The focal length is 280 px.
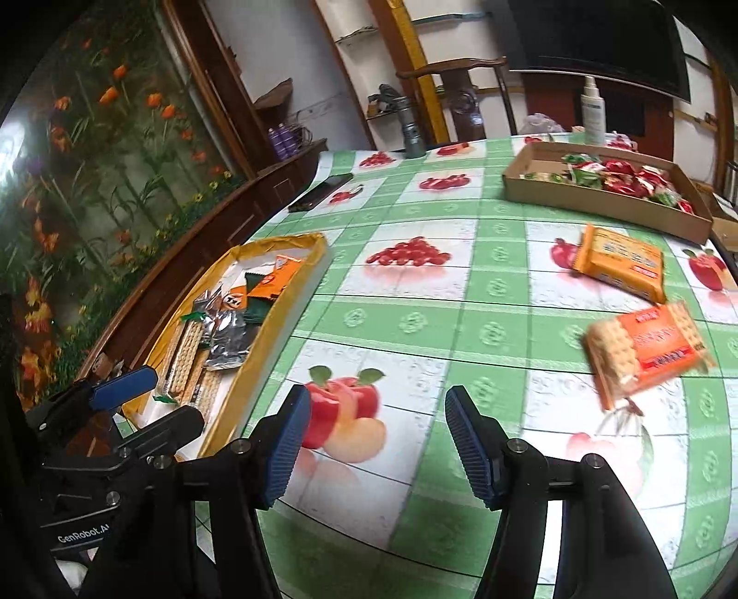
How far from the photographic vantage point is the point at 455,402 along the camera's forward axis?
0.336ft

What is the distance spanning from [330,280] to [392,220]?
5.34 inches

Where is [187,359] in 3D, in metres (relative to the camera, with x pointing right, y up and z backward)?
(-0.202, -0.045, -0.254)

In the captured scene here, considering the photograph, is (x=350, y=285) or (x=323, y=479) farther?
(x=350, y=285)

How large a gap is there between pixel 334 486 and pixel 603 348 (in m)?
0.205

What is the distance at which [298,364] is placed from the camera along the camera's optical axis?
250mm

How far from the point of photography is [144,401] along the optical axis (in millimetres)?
265

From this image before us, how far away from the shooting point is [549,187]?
0.910 feet

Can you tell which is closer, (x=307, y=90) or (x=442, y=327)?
(x=442, y=327)

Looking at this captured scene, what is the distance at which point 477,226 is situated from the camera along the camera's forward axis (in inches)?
12.34

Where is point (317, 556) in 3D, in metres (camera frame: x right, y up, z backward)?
(-0.038, -0.153, -0.130)

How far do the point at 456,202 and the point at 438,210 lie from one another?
0.033 metres

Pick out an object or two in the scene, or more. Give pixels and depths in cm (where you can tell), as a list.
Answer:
- orange label (645, 355)
- yellow-rimmed tray (264, 360): 24.2 cm
- orange biscuit pack (620, 261)

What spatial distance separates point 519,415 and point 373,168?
0.620m

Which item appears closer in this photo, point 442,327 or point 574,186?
point 442,327

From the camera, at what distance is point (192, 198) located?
1054 mm

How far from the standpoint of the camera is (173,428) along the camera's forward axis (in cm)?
10.4

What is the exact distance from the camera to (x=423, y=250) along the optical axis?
31.0cm
